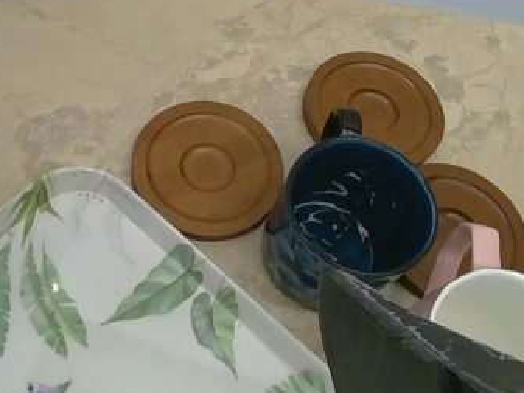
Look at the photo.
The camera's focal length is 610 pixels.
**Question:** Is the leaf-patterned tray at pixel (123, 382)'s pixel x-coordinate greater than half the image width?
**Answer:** No

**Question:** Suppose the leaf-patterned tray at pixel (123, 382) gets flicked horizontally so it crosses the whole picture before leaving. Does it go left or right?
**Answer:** Right

